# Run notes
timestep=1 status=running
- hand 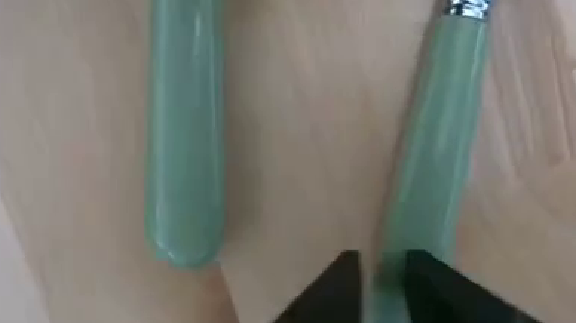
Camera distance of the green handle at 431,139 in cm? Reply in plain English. Depth: 8.8 cm.
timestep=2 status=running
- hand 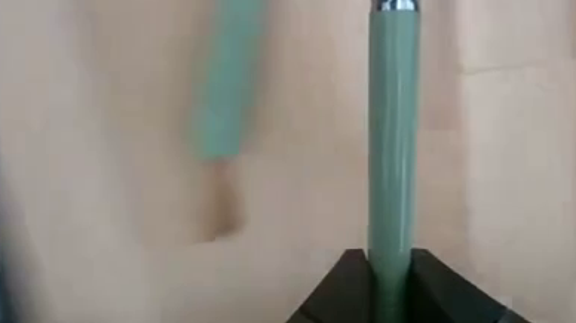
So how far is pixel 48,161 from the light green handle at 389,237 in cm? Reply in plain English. My estimate is 14.0 cm.
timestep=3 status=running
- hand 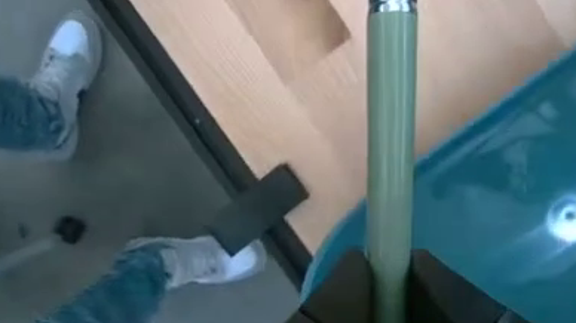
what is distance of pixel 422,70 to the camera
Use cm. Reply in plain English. Roughly 25.9 cm from the viewpoint.
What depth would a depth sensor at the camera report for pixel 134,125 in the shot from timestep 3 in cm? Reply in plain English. About 106.7 cm.
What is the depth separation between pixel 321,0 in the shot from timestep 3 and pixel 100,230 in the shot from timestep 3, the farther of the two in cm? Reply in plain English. It's 84.8 cm deeper.
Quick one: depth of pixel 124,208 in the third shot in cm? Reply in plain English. It's roughly 109.6 cm from the lens.
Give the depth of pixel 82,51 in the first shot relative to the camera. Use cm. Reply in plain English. 9.5 cm from the camera.
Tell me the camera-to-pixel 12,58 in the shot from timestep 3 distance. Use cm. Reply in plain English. 107.8 cm or so.
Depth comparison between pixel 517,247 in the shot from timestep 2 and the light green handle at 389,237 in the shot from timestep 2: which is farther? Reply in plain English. Pixel 517,247 in the shot from timestep 2 is more distant.
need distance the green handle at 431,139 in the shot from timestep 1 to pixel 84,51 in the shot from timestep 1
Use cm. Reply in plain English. Straight line: 6.7 cm.
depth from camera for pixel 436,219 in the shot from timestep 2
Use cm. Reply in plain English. Looks like 17.9 cm.
